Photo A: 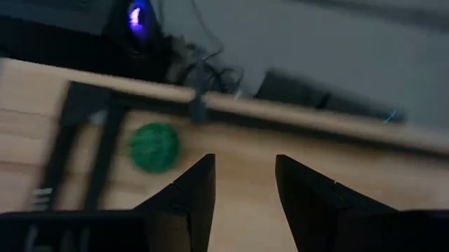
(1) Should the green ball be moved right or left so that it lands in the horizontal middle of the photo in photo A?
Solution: right
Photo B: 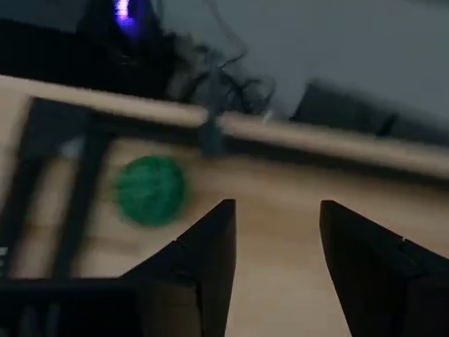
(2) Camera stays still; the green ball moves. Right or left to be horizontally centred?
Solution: right
